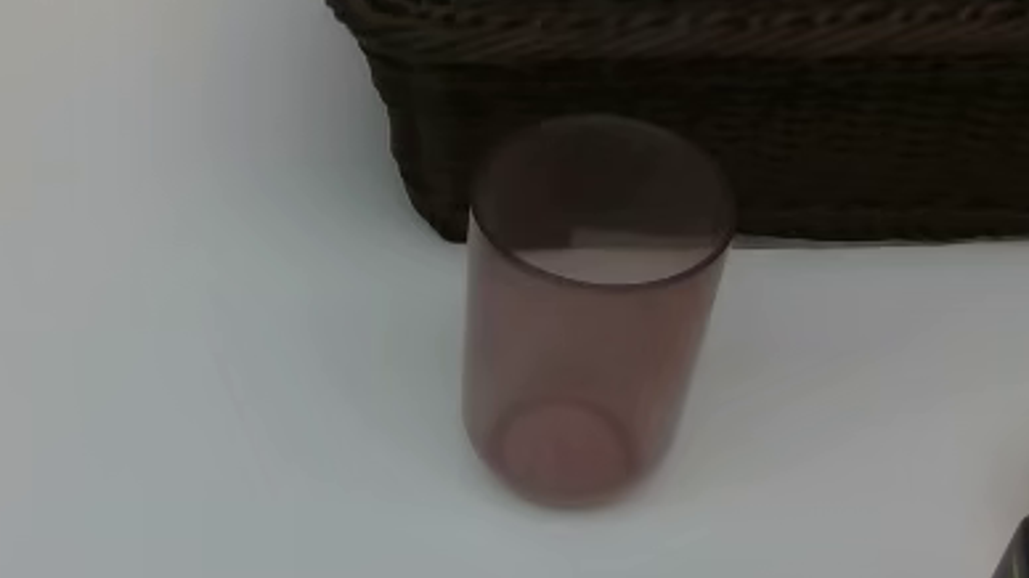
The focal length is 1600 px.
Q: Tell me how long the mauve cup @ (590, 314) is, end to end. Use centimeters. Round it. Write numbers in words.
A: Eleven centimetres.
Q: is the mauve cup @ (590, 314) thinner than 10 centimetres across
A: Yes.
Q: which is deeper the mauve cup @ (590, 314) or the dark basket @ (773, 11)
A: The dark basket.
